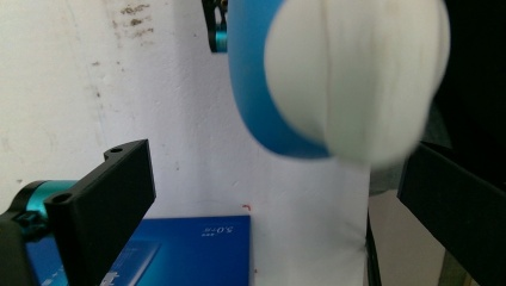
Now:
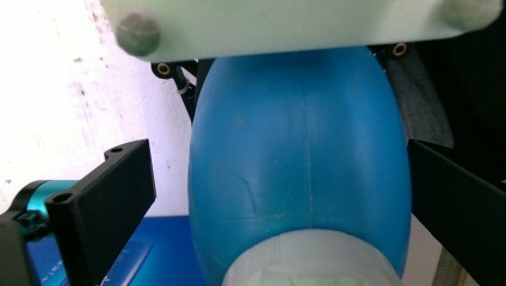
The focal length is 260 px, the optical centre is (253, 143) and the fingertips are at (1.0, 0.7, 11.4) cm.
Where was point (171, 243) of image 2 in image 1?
[178, 243]
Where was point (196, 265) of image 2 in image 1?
[204, 262]
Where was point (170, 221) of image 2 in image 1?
[177, 222]
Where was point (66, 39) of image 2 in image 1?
[85, 44]
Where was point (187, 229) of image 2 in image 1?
[195, 230]
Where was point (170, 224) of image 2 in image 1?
[177, 225]
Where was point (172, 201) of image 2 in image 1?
[180, 203]
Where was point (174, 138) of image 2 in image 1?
[184, 140]
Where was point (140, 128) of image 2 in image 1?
[151, 129]
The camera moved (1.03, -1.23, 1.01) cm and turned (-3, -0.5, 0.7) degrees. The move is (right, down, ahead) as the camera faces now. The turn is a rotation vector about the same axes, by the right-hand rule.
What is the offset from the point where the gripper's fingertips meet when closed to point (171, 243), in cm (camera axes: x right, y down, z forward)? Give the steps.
In image 1: (178, 243)
Lens distortion: small
With the camera's turn undone = (178, 243) rotated by (3, 0.5, -0.7) degrees = (183, 228)
Shift in y = 228 − 243 = -15 px
Pixels from centre = 228 − 143 = 85 px
Depth = (focal length × move down − pixels from centre × move ahead) ÷ shift = (260 × (-1.23) − 85 × 1.01) ÷ (-15) = (-319.8 − 85.85) ÷ (-15) = -405.65 ÷ (-15) = 27.0 cm
Right of the camera ≈ -8.6 cm
Down from the camera ≈ 10.6 cm
Offset = (right, down, depth) − fingertips = (-8.6, 10.6, 27.0) − (1.0, 0.7, 11.4) = (-9.6, 9.9, 15.6) cm
Between the fingers? no
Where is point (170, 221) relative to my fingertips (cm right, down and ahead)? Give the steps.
In image 1: (177, 222)
Lens distortion: small
With the camera's turn undone = (177, 222) rotated by (3, 0.5, -0.7) degrees = (181, 208)
Shift in y = 208 − 221 = -13 px
Pixels from centre = 208 − 143 = 65 px
Depth = (focal length × move down − pixels from centre × move ahead) ÷ shift = (260 × (-1.23) − 65 × 1.01) ÷ (-13) = (-319.8 − 65.65) ÷ (-13) = -385.45 ÷ (-13) = 29.6 cm
Right of the camera = (x − centre x) × depth ÷ focal length = (170 − 253) × 29.6 ÷ 260 = -9.4 cm
Down from the camera = (y − centre y) × depth ÷ focal length = (221 − 143) × 29.6 ÷ 260 = 8.9 cm
Offset = (right, down, depth) − fingertips = (-9.4, 8.9, 29.6) − (1.0, 0.7, 11.4) = (-10.4, 8.2, 18.2) cm
Between the fingers? no
